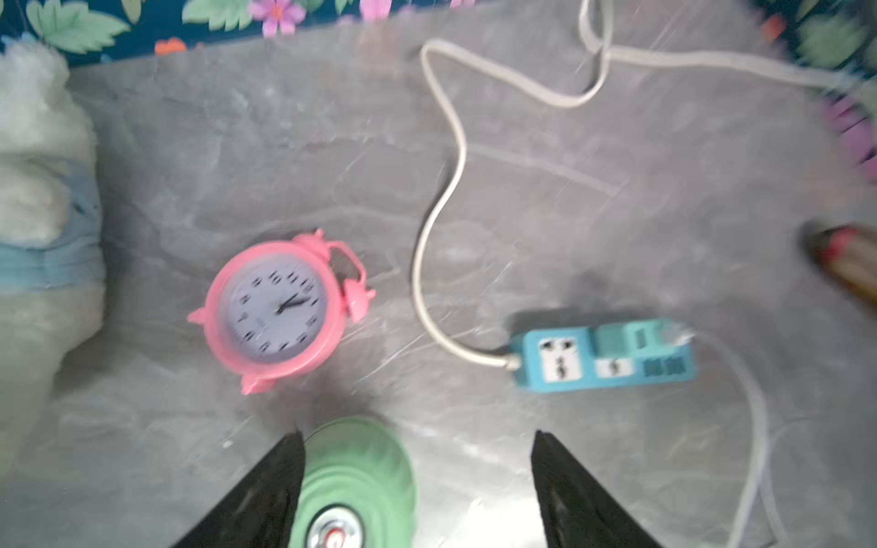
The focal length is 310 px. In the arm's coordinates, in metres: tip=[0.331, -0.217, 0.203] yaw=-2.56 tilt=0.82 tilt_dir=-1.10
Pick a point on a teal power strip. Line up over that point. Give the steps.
Teal power strip: pixel (635, 352)
Spot straight below the gripper: (400, 413)
Offset right in the picture ~ 0.178 m
Offset up in the picture ~ 0.041 m
Picture right, in the arm's axes = (cos(yaw), sin(yaw)) = (cos(-2.56), sin(-2.56)) = (-0.836, -0.549)
Picture up, in the arm's axes = (-sin(yaw), cos(yaw)) = (0.549, -0.836)
Move = offset right * picture right + offset up * picture up = 0.178 * (-0.836, -0.549) + 0.041 * (0.549, -0.836) = (-0.126, -0.132) m
New position = tip + move = (0.331, -0.217) + (-0.126, -0.132) = (0.205, -0.349) m
Length of the move = sqrt((-0.126)**2 + (-0.132)**2) = 0.182 m
Lined up already (within 0.02 m)? 0.182 >= 0.02, so no
